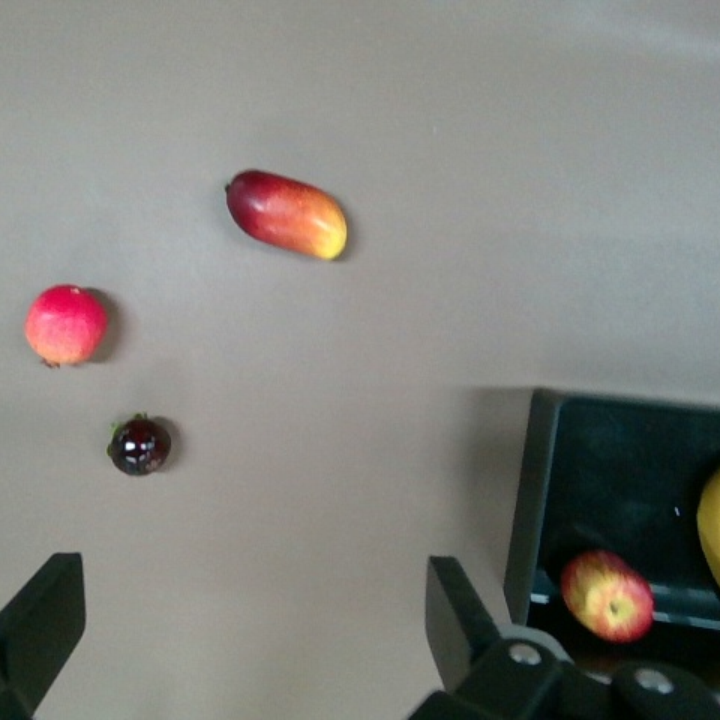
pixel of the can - Not visible
